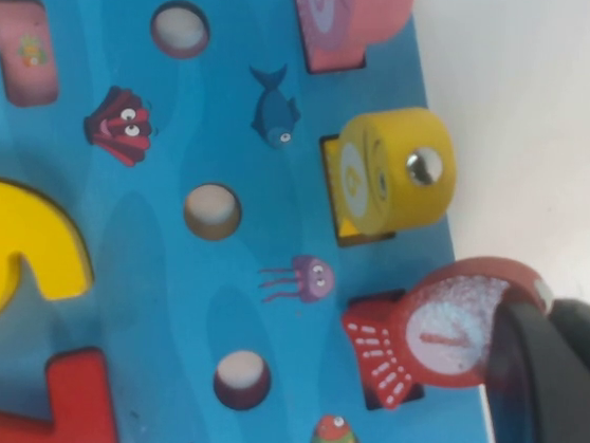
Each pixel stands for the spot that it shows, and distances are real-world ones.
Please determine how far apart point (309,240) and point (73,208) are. 1.9 inches
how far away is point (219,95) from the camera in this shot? 5.3 inches
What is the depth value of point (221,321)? 5.3 inches
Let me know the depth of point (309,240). 5.4 inches
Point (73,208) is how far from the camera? 5.0 inches
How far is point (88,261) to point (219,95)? 1.7 inches
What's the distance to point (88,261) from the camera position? 5.0 inches
